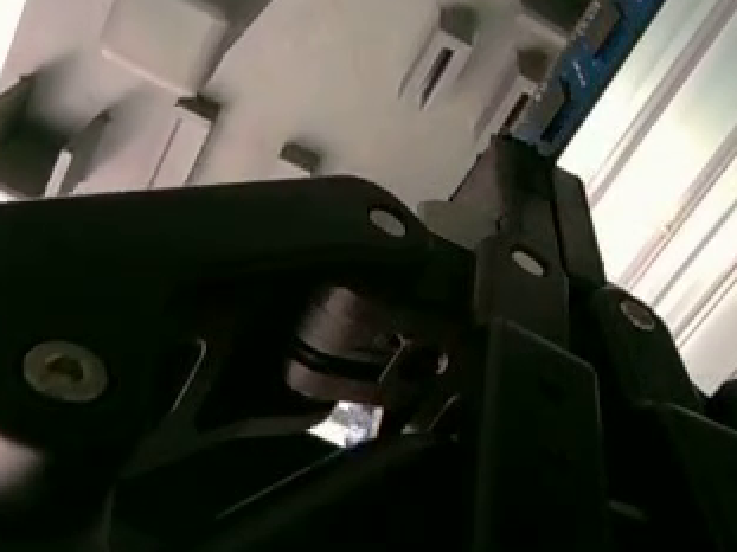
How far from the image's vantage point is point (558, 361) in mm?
101

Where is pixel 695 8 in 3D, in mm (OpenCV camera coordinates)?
(132, -108, 367)

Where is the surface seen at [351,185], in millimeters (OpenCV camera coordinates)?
(-2, -12, 121)

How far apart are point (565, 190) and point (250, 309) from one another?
73 millimetres

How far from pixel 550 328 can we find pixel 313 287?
0.029 metres

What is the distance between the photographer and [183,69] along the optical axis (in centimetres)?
25.5

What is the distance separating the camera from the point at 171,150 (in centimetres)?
40.8

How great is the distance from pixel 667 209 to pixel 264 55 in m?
0.188

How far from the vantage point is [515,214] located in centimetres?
14.2

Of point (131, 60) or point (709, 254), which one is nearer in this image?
point (131, 60)

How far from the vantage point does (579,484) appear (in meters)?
0.084

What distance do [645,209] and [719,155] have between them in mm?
40

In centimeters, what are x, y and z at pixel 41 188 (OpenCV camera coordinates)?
(-13.4, -3.6, 40.1)

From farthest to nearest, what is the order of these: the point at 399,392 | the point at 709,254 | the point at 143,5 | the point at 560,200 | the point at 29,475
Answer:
the point at 709,254 > the point at 143,5 > the point at 560,200 > the point at 399,392 > the point at 29,475

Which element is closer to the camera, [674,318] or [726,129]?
[726,129]

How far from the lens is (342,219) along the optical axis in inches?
4.47

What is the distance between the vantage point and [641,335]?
0.124 meters

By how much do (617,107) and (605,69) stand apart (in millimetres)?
235

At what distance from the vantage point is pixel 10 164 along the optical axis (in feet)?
1.321

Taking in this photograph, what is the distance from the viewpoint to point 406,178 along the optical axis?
16.26 inches

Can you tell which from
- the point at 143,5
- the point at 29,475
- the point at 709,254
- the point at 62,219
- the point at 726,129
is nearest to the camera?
the point at 29,475

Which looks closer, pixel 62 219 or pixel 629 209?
pixel 62 219

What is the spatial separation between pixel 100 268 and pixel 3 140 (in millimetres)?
344
